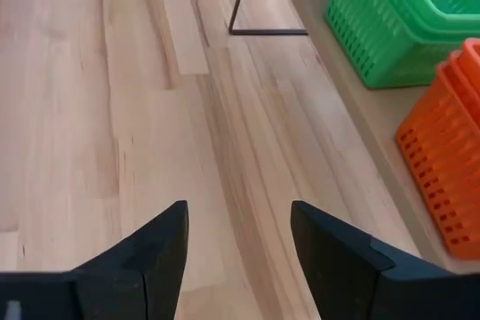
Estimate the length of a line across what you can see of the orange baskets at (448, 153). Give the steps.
Actual span: about 11.3 cm
Edges: (448, 56), (448, 252)
Apparent span = 252 - 56 = 196 px
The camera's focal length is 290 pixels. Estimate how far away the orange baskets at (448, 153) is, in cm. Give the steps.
Depth = focal length * actual span / apparent span = 290 * 11.3 / 196 = 16.7 cm
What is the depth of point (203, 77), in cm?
39.6
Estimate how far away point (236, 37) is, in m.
0.447
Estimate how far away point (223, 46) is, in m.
0.432
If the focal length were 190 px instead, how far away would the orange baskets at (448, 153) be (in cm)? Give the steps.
Depth = focal length * actual span / apparent span = 190 * 11.3 / 196 = 11.0 cm
